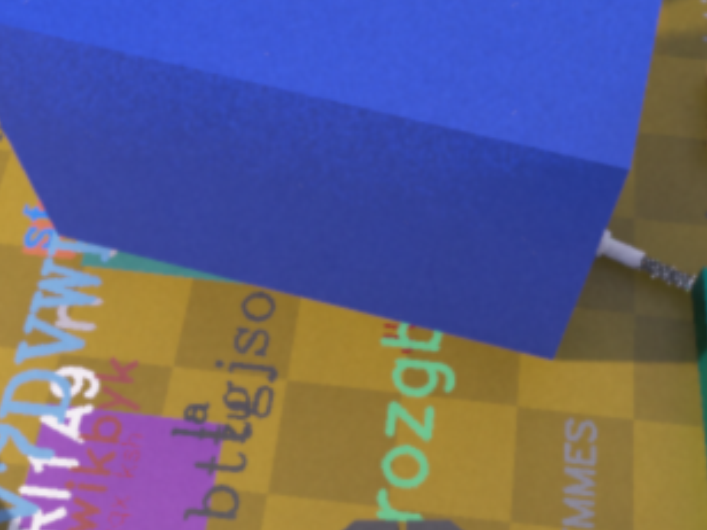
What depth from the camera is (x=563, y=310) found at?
255 millimetres

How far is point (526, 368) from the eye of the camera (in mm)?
280

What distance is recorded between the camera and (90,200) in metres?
0.274

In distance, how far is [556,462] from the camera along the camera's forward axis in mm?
269

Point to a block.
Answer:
(313, 76)
